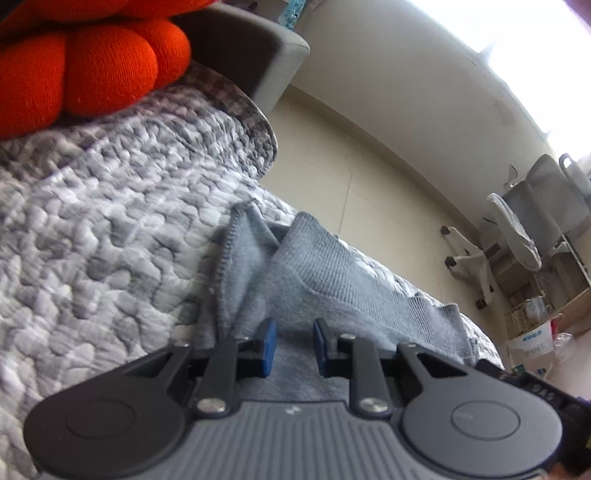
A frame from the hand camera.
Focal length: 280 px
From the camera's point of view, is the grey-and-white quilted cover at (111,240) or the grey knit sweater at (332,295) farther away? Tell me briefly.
Farther: the grey knit sweater
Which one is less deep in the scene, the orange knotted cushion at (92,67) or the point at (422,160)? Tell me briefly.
That's the orange knotted cushion at (92,67).
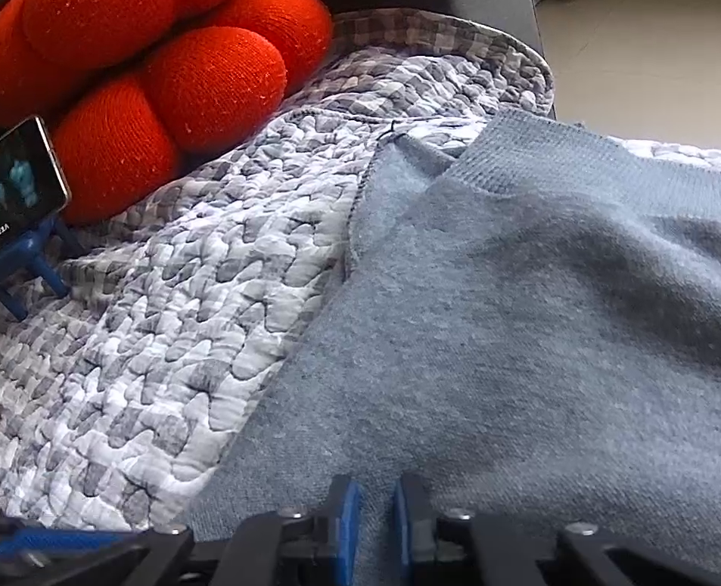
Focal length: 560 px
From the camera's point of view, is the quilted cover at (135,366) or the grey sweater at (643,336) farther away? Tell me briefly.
Farther: the quilted cover
